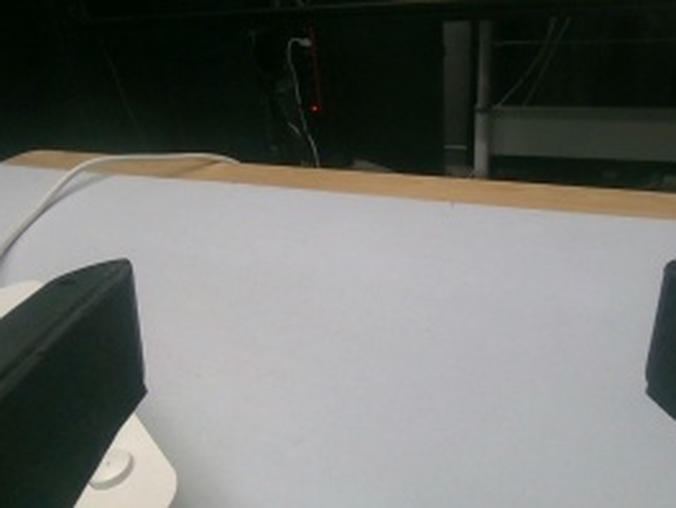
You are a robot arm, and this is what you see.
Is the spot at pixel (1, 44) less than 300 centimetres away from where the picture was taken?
yes
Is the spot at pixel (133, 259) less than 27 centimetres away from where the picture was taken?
no
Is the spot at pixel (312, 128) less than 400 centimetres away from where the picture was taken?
yes
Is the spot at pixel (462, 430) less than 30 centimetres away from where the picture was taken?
yes
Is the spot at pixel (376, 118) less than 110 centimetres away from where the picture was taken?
no
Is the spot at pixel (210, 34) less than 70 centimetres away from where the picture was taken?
no
